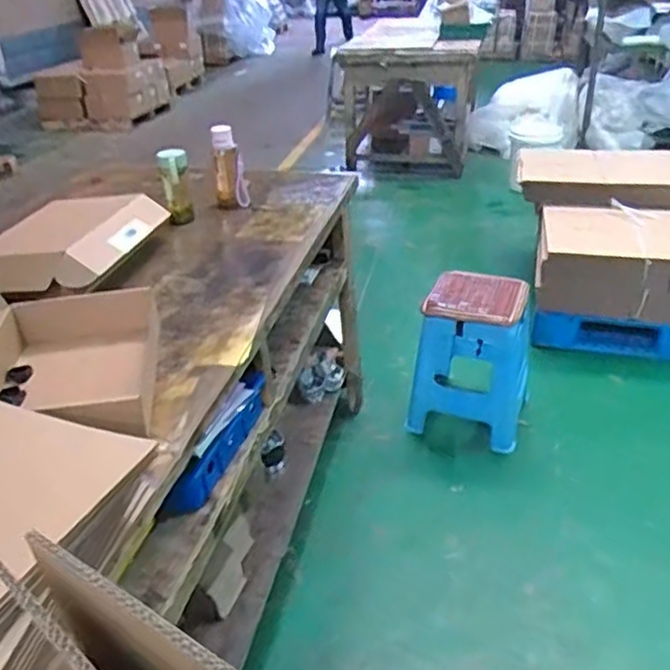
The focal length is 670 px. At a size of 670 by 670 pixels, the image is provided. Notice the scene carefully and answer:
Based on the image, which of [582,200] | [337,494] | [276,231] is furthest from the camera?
[582,200]

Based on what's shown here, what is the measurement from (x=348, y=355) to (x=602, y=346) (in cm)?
95.5

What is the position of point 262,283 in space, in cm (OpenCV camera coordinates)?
(-15.7, -11.2, 143.8)

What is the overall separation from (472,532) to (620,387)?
83.1 cm

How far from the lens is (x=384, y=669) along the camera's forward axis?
146.6 centimetres

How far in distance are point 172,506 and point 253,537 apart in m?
0.477

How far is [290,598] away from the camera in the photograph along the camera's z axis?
1.617 meters

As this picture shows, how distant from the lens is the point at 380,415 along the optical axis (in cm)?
217.0

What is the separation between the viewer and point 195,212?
68.07 inches

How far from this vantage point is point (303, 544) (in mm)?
1761

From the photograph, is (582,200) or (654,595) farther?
(582,200)

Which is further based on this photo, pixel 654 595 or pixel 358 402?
pixel 358 402

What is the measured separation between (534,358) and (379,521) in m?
0.870

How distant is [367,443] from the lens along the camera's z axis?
207.6 centimetres

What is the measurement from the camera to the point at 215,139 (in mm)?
1658

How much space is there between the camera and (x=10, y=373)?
3.629 feet

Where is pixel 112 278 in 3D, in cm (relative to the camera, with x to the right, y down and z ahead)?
(-48.8, -12.4, 146.7)

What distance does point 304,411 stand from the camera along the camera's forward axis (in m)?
1.928

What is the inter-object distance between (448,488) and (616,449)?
0.552 meters

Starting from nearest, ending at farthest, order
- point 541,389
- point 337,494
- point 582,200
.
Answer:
point 337,494 → point 541,389 → point 582,200

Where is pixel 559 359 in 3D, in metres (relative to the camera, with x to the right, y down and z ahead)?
(0.787, 0.087, 2.337)

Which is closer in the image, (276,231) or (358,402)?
(276,231)

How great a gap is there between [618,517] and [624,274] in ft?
2.796
